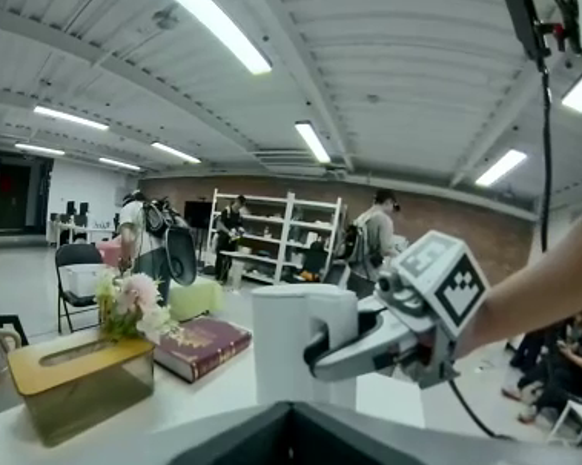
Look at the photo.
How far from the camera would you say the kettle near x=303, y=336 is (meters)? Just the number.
0.24

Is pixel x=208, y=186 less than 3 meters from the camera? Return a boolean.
False

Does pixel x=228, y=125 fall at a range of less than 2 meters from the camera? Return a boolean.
False

